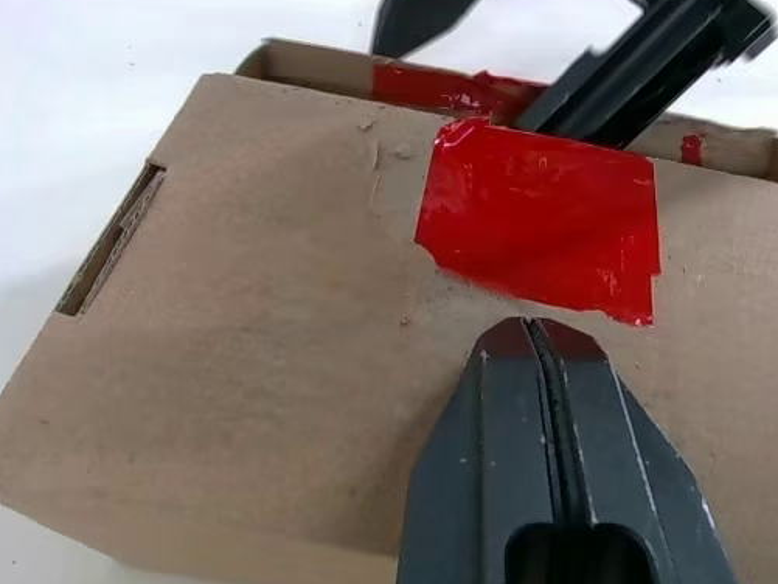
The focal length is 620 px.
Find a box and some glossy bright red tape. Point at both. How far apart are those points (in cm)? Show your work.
Box: pixel (224, 401), depth ~ 9.5 cm
Glossy bright red tape: pixel (538, 218), depth ~ 12.1 cm
Difference in the image plane ~ 6.0 cm
Depth difference = 12.1 - 9.5 = 2.6 cm
Distance = sqrt(difference in the image plane**2 + depth difference**2) = sqrt(6.0**2 + 2.6**2) = 6.5 cm
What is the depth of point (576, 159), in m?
0.129
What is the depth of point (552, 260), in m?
0.116
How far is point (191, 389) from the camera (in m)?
0.096
